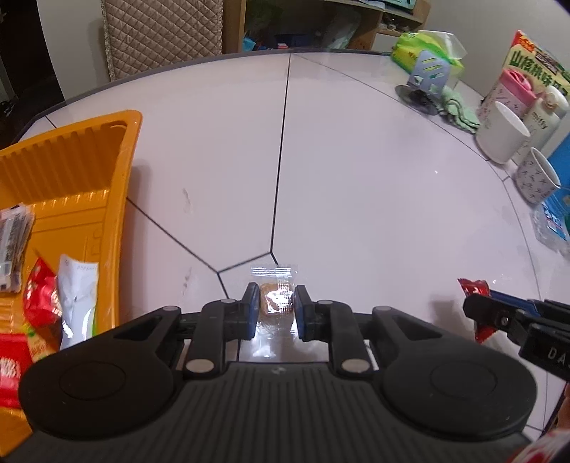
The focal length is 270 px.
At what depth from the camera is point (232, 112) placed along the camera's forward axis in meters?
0.297

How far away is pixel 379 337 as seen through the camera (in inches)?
3.25

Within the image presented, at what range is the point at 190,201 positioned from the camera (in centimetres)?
22.5

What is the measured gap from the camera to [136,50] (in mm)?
683

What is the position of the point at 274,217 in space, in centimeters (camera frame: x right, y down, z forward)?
(-0.3, -0.7, 22.8)

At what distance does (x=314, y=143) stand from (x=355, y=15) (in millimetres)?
1039

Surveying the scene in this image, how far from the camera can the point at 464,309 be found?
151mm

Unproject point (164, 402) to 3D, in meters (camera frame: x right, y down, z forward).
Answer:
(-0.025, 0.039, 0.044)

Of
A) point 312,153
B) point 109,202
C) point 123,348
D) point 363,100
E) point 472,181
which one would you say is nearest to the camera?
point 123,348

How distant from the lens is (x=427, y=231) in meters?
0.242

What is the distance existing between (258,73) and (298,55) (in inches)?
4.73

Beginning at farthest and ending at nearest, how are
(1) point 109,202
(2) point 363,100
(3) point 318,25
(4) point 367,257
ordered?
(3) point 318,25
(2) point 363,100
(4) point 367,257
(1) point 109,202

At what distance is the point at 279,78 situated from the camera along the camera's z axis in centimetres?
35.4

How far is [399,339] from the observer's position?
7.0 centimetres

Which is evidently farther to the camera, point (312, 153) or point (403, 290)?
point (312, 153)

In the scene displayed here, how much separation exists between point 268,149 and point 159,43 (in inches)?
32.52

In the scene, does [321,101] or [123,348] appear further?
[321,101]

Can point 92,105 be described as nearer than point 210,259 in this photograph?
No

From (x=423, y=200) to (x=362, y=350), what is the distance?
249mm

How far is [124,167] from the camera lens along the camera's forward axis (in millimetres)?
153

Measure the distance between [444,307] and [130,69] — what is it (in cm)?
107.9

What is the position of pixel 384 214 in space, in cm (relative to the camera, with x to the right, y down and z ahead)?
(10.4, -1.1, 24.5)

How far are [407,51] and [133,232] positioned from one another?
23.74 inches
